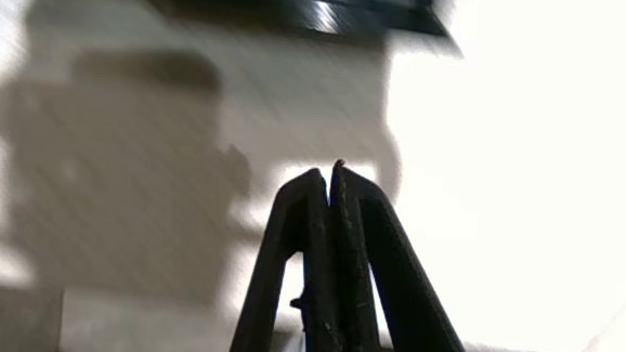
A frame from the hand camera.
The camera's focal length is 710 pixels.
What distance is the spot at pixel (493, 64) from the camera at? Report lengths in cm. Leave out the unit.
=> 25
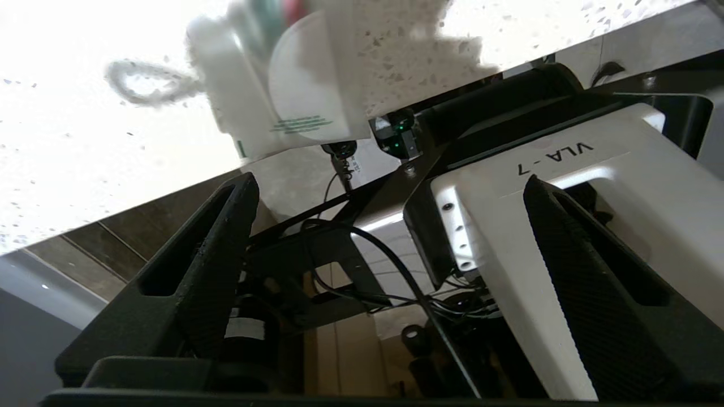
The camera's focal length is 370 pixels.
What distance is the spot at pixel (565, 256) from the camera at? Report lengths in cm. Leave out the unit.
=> 10
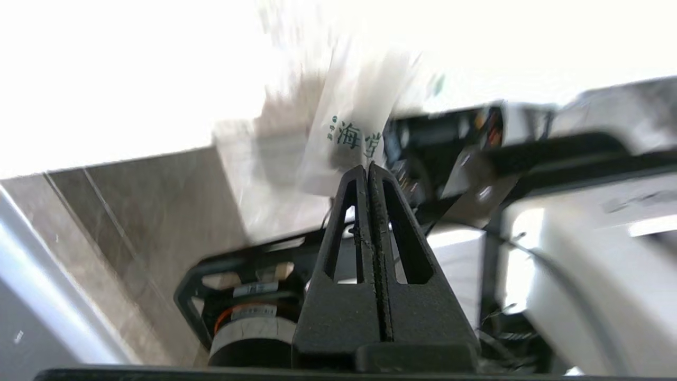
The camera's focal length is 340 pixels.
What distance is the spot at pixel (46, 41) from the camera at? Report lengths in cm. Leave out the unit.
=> 14
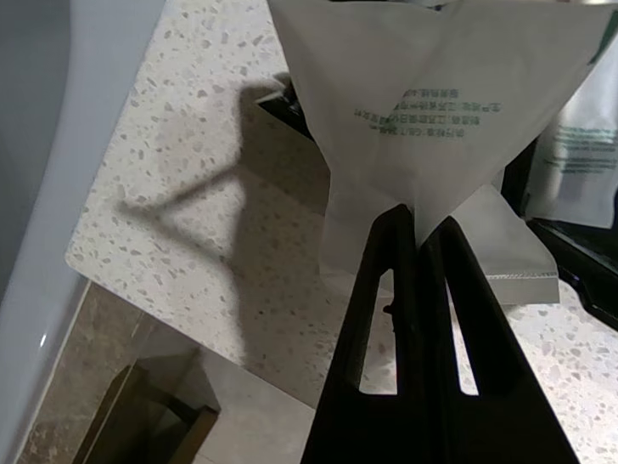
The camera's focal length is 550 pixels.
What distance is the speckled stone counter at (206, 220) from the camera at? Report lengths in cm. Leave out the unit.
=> 25
